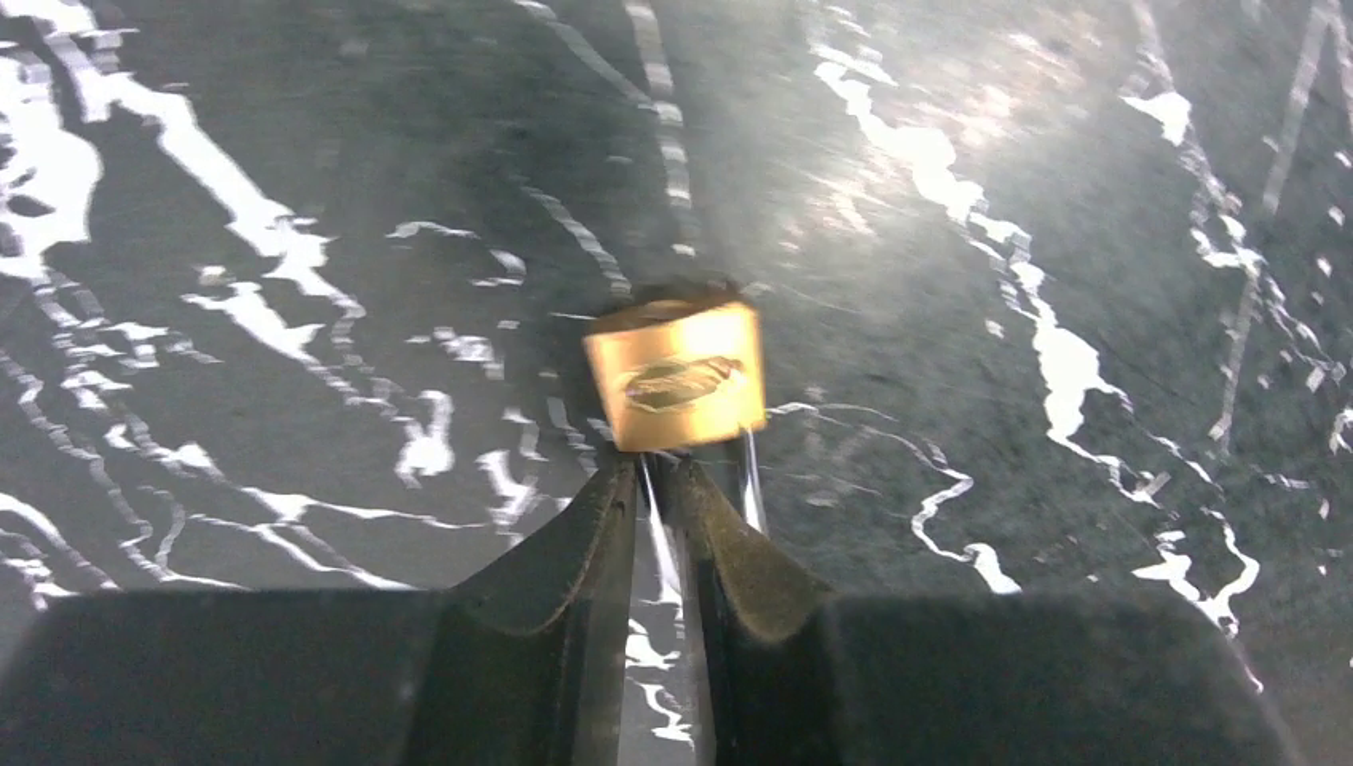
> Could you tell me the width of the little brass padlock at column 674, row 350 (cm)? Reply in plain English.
A grasp on the little brass padlock at column 674, row 350 requires a jaw opening of about 3.1 centimetres.
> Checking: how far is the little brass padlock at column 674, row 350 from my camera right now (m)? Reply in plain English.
The distance from the camera to the little brass padlock at column 674, row 350 is 0.125 metres.
